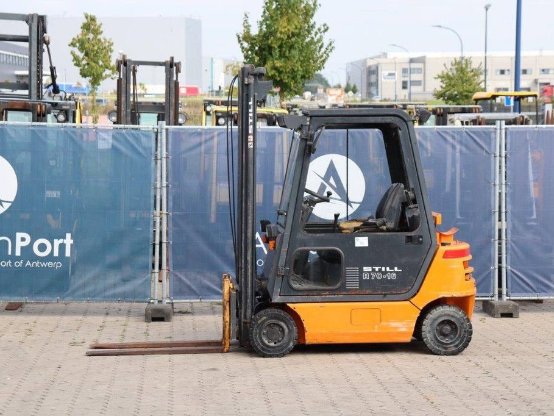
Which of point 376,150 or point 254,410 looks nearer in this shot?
point 254,410

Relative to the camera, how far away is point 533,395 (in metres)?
7.42

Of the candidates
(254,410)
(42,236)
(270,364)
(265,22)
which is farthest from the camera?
(265,22)

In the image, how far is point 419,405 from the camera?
7126 millimetres

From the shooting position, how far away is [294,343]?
28.7ft

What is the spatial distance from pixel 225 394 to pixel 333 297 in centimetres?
172

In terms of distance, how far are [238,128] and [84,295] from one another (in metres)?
3.14

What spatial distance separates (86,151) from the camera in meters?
10.7

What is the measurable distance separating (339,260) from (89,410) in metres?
2.89

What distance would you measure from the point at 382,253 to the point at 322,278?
632 mm

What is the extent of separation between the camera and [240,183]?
9051 millimetres

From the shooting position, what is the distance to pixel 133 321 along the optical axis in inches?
428

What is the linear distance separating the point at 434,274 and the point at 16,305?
5.72 m

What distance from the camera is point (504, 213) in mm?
10958

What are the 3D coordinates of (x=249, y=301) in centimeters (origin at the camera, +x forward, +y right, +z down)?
(889, -27, 92)

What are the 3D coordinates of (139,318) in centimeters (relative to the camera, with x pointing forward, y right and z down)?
(1107, -169, 136)

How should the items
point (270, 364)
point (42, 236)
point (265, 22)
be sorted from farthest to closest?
point (265, 22) > point (42, 236) > point (270, 364)

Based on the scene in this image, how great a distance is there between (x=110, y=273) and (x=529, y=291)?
16.8ft

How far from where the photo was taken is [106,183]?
10802 mm

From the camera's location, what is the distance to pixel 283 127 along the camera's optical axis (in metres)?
9.09

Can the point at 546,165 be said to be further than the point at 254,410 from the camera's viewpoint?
Yes

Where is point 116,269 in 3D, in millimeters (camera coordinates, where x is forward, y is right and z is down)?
(10809, -1930, 742)

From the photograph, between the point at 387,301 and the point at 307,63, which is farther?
the point at 307,63
